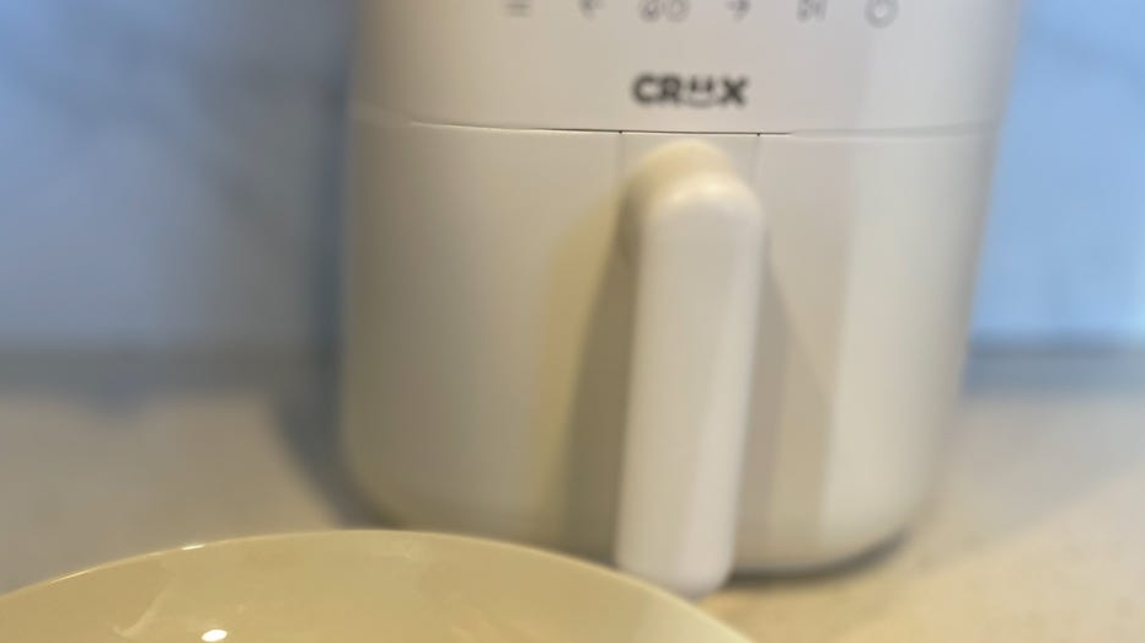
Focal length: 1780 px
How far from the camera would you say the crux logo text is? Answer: 0.532 m
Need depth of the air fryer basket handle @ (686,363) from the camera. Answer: 0.522 m
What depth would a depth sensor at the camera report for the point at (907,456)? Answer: 0.603 m
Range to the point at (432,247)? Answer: 0.571 m
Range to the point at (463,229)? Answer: 0.563 m
